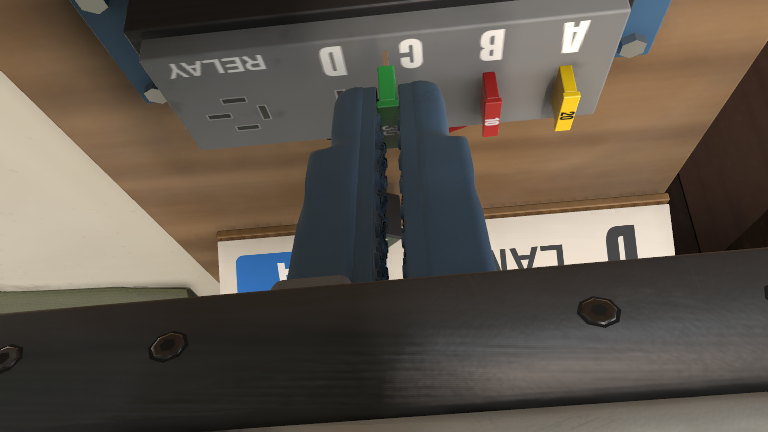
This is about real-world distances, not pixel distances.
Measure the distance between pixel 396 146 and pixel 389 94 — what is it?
18mm

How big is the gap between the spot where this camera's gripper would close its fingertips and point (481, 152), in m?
0.158

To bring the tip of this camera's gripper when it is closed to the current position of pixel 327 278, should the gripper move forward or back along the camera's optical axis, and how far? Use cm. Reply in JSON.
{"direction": "back", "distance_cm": 6.7}

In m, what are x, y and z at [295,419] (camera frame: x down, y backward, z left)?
(0.021, -0.066, 0.009)

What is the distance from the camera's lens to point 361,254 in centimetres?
10.4

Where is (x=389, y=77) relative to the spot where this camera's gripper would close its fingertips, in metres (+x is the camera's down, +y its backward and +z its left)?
(-0.008, 0.011, 0.001)

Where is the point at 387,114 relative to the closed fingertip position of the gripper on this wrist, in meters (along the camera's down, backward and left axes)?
(0.001, 0.012, 0.001)

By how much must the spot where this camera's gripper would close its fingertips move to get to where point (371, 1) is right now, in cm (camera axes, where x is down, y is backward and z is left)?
(-3.7, -1.9, 0.6)

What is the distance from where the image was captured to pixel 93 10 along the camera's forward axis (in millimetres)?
202

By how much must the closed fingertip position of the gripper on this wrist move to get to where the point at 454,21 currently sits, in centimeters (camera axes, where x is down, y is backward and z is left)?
(-3.1, -1.8, -1.8)

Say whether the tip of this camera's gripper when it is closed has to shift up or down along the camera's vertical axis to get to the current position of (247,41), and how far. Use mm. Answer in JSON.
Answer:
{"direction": "up", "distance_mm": 26}

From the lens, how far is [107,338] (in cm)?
7.7

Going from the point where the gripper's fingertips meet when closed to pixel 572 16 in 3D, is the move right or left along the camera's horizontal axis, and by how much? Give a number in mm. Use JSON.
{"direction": "right", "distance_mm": 52}

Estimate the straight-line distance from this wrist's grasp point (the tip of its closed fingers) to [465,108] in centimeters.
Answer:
6.0

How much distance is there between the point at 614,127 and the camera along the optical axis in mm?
297

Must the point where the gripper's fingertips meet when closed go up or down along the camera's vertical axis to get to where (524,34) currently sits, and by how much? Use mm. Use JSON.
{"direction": "up", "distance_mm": 28}

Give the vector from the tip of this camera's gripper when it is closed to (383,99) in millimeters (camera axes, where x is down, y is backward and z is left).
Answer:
(-2, 14, 2)

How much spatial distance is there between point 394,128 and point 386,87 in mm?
11

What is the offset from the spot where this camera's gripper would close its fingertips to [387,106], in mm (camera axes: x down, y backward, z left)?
(-1, 15, 1)
